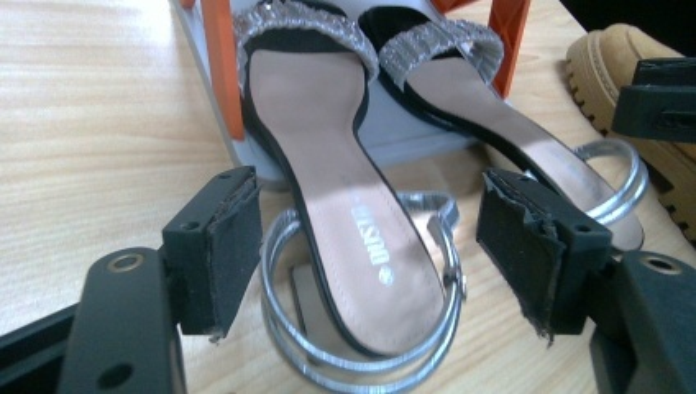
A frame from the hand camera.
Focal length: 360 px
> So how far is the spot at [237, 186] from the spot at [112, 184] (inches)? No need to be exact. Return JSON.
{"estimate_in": 5}
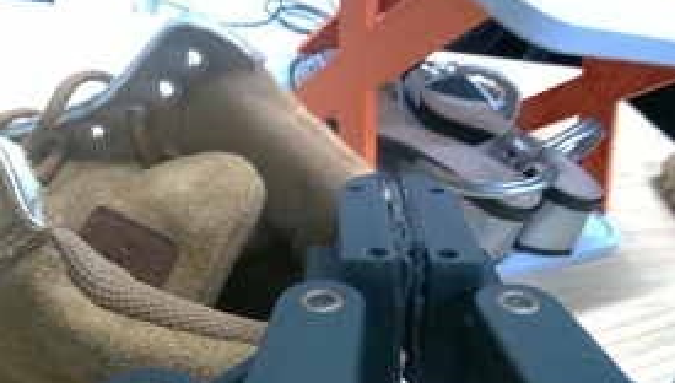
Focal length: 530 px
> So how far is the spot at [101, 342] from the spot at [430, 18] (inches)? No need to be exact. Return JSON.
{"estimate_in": 8}
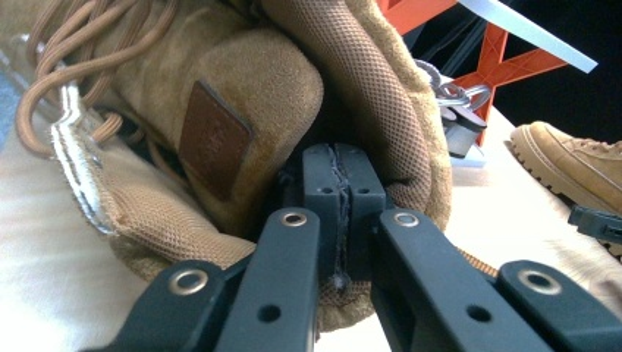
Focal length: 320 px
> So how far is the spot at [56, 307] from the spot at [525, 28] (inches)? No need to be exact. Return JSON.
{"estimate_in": 15}
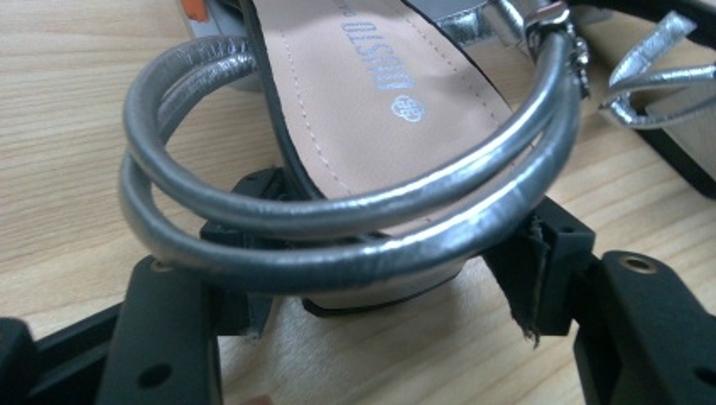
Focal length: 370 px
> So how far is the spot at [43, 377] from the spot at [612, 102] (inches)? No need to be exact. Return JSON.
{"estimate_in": 7}
